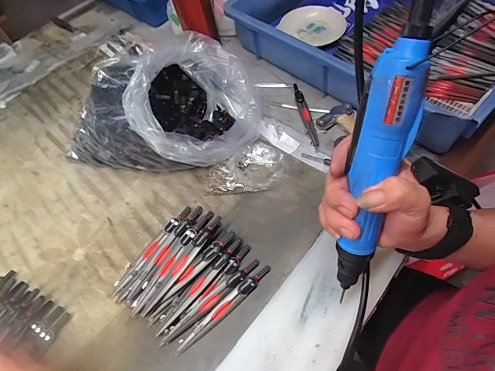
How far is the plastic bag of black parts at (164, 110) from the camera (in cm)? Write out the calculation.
Opposite edges: (80, 114), (262, 113)
Real size: about 26.1 cm
Size in pixels = sqrt((262 - 80)^2 + (114 - 113)^2) = 182 px
Focal length: about 320 px
Depth = focal length * real size / size in pixels = 320 * 26.1 / 182 = 45.9 cm
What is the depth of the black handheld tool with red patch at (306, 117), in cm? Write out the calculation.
Opposite edges: (293, 84), (318, 149)
Real size: about 10.8 cm
Size in pixels = sqrt((318 - 293)^2 + (149 - 84)^2) = 70 px
Depth = focal length * real size / size in pixels = 320 * 10.8 / 70 = 49.4 cm
